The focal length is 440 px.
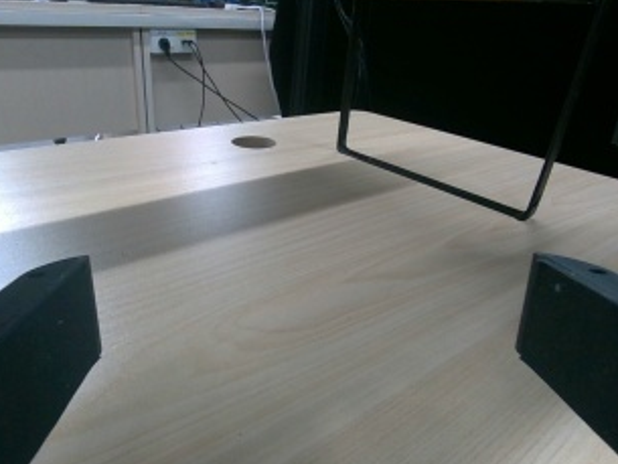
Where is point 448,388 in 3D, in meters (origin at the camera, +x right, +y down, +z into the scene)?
(0.060, 0.068, 0.195)

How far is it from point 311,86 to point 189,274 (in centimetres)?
142.2

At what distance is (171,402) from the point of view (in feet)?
0.57

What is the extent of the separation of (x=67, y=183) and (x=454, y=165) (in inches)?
15.29

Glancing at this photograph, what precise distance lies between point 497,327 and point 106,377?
19.4 cm

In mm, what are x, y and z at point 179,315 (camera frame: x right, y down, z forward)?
(-67, 43, 223)

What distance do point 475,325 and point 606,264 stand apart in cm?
14.3

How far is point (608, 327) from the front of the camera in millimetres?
78

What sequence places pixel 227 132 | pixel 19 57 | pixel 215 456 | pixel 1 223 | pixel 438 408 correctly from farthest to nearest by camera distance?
1. pixel 19 57
2. pixel 227 132
3. pixel 1 223
4. pixel 438 408
5. pixel 215 456

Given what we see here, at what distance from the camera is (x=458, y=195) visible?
1.323 ft

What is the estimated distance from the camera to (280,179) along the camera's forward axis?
41.5 cm

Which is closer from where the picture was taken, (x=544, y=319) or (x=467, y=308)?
(x=544, y=319)

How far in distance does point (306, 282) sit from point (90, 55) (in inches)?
57.93

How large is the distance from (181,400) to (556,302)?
14.1cm

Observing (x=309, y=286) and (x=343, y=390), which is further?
(x=309, y=286)

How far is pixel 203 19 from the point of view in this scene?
1.57 meters

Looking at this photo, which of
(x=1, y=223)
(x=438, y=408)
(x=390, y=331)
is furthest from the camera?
(x=1, y=223)

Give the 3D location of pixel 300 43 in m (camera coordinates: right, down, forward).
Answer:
(-0.031, -0.672, 1.573)

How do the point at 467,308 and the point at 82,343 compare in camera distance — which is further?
the point at 467,308

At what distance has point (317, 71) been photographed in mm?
1527

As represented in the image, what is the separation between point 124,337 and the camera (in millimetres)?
203

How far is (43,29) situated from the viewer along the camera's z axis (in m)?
1.28

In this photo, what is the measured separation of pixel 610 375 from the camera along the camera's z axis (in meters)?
0.08
